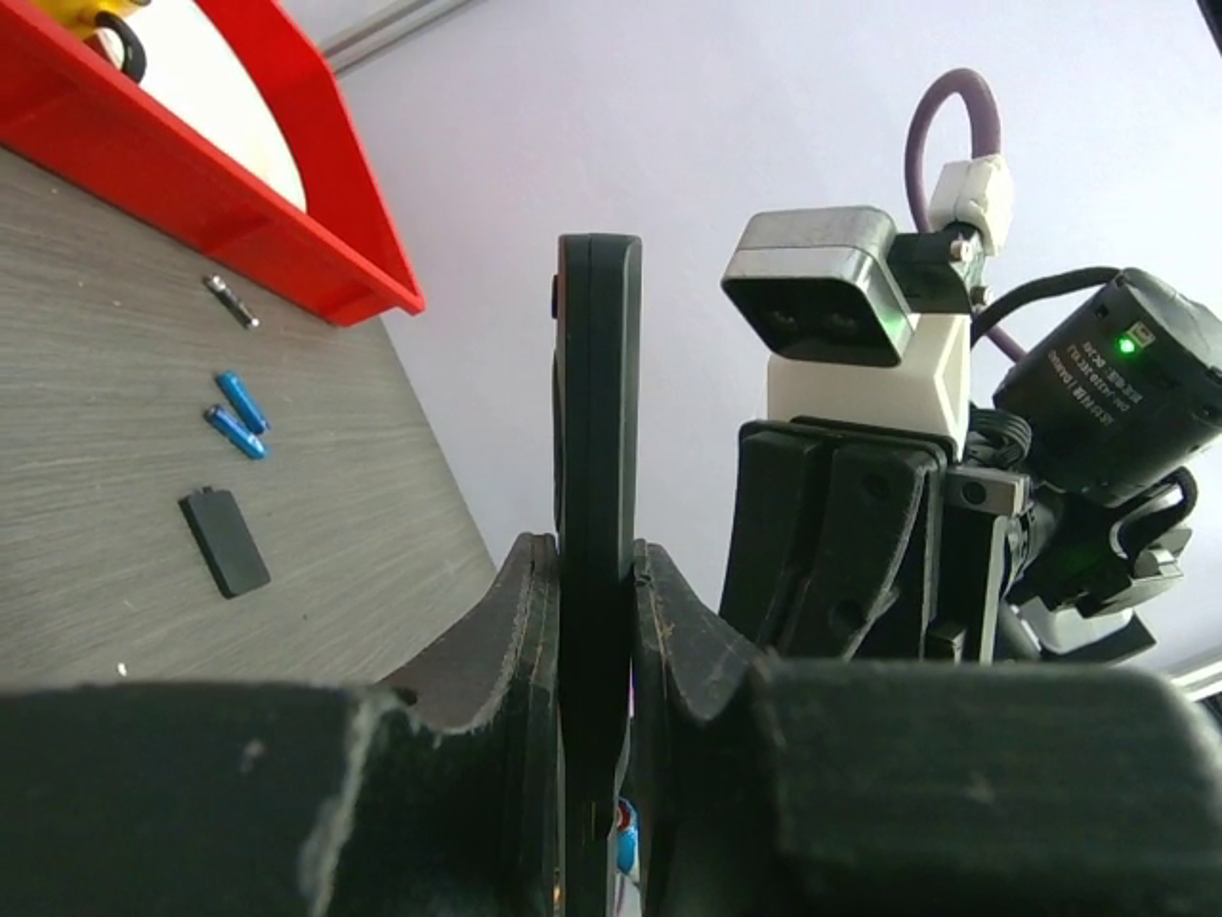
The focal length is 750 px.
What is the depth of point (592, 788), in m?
0.120
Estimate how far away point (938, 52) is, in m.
0.789
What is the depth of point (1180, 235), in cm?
78.0
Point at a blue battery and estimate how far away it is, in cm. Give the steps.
Pixel: (226, 381)
Edges: (223, 373), (263, 432)
Size in pixels = sqrt((263 - 223)**2 + (432 - 373)**2) = 71 px
Real size ~ 4.2 cm
Depth = focal length * real size / size in pixels = 750 * 4.2 / 71 = 44.4 cm
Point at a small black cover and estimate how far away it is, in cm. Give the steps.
Pixel: (214, 516)
Edges: (201, 489), (248, 592)
Size in pixels = sqrt((248 - 201)**2 + (592 - 489)**2) = 113 px
Real size ~ 5.9 cm
Depth = focal length * real size / size in pixels = 750 * 5.9 / 113 = 39.2 cm
